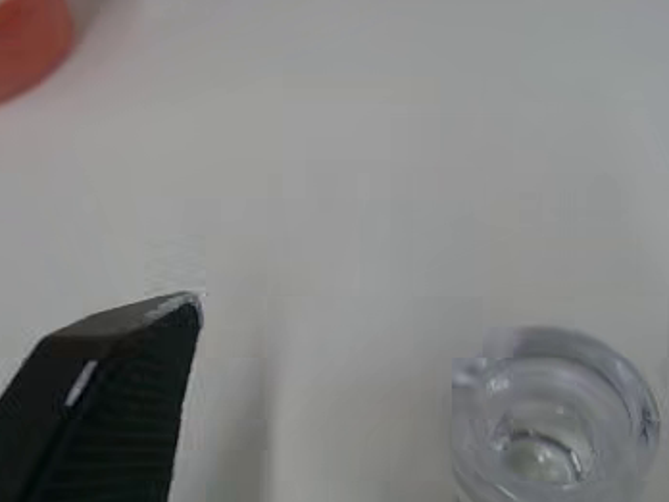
Out of the surface at x=543, y=368 and the surface at x=162, y=412, closest to the camera is the surface at x=162, y=412.
The camera sees the surface at x=377, y=495 at a depth of 117mm.
Comparing the surface at x=64, y=393 with the surface at x=283, y=412, the object at greater depth is the surface at x=283, y=412.
In this image, the depth of the surface at x=168, y=406 is roughly 89mm.
The surface at x=529, y=254 lies at roughly 147mm from the camera.
The distance of the surface at x=168, y=406 from the surface at x=377, y=495 is about 43mm.
The actual distance between the surface at x=283, y=412 and the surface at x=543, y=368 is close to 45mm.
